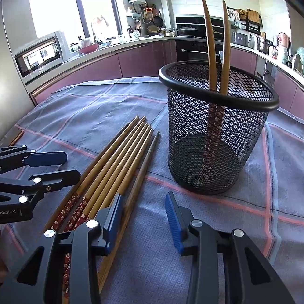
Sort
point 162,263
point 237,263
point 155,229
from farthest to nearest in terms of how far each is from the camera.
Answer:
point 155,229 > point 162,263 > point 237,263

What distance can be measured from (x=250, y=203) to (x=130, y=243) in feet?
0.389

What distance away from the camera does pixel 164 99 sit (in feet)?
0.842

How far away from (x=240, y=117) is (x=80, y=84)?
46.7cm

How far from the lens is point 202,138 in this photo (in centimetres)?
8.7

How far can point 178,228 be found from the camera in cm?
7.5

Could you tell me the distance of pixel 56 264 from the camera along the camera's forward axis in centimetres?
4.3

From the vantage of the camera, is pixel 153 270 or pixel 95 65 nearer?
pixel 153 270

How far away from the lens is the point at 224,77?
0.100 meters

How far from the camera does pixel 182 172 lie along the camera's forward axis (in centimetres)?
12.6

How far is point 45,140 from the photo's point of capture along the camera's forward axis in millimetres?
214

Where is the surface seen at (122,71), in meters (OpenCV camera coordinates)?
(-0.232, -0.672, 1.048)

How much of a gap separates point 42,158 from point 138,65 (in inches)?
55.42

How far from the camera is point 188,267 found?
0.270 feet

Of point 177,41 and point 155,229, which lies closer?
point 155,229

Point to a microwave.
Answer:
(40, 54)

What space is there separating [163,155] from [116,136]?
2.79 inches

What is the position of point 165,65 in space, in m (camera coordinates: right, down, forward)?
(0.012, -0.068, 0.099)
